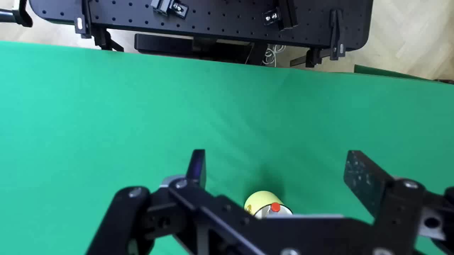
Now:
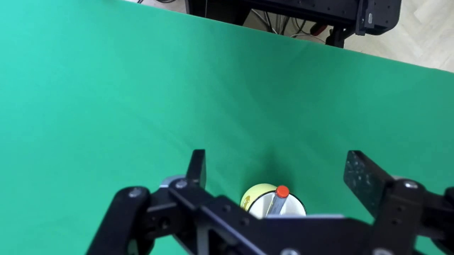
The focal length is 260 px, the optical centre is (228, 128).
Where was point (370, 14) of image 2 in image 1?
[341, 44]
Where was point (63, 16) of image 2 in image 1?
[77, 74]
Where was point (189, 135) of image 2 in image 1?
hidden
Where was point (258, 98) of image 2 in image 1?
[251, 124]
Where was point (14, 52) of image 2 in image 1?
[41, 111]
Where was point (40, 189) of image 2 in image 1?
[86, 217]
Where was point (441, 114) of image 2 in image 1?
[402, 117]
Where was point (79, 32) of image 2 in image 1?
[93, 87]
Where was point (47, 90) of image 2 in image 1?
[75, 140]
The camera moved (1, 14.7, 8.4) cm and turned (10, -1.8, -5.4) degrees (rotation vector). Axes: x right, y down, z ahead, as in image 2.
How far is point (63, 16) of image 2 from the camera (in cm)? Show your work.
Same point in image 1: (77, 74)
Lens distortion: small
Without the rotation = (77, 74) rotated by (-10, 1.8, 5.4) degrees = (95, 108)
Parallax in y = 108 − 16 = 92 px
Pixels from centre = 108 − 128 = -20 px
Depth = (focal length × move down − pixels from centre × move ahead) / parallax = (260 × 14.7 − (-20) × 8.4) / 92 = (3822 − (-168)) / 92 = 3990 / 92 = 43.4 cm
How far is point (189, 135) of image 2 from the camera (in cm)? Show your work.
Same point in image 1: hidden, so can't triangulate
Depth by eye ≈ 45.3 cm
